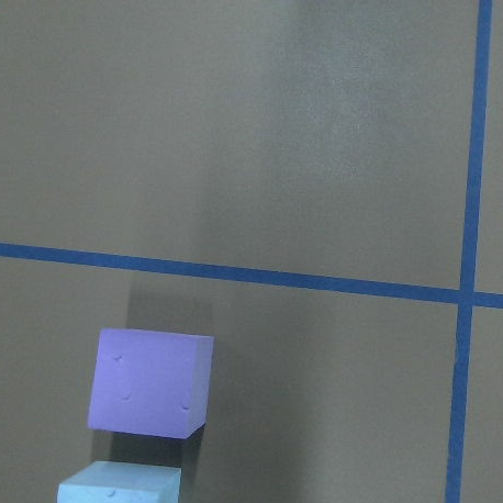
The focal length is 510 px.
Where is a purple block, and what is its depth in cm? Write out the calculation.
Location: (153, 373)
Opposite edges: (95, 376), (207, 388)
Apparent size = sqrt((207 - 95)^2 + (388 - 376)^2) = 113 px
Actual size: about 7.3 cm
Depth = focal length * actual size / apparent size = 510 * 7.3 / 113 = 32.9 cm
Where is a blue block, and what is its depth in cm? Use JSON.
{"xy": [109, 494], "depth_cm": 29.5}
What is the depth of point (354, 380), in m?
0.354
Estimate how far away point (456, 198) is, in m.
0.367
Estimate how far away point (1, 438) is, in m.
0.365
